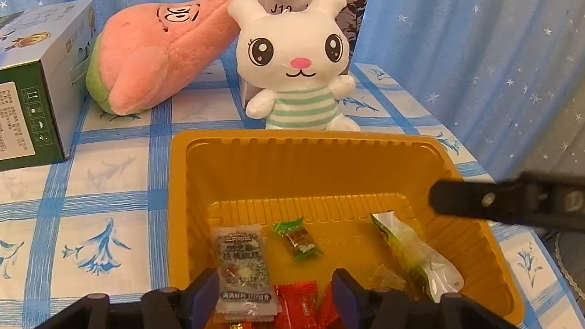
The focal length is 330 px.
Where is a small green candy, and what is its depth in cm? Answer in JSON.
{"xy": [297, 239], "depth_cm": 27.6}
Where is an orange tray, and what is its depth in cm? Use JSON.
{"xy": [180, 199], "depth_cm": 22.2}
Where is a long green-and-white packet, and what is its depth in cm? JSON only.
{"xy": [413, 265], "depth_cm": 26.6}
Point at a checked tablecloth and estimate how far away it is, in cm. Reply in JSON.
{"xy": [44, 225], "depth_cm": 25.6}
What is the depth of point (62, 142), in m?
0.301
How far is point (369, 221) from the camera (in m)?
0.321
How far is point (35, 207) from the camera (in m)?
0.265
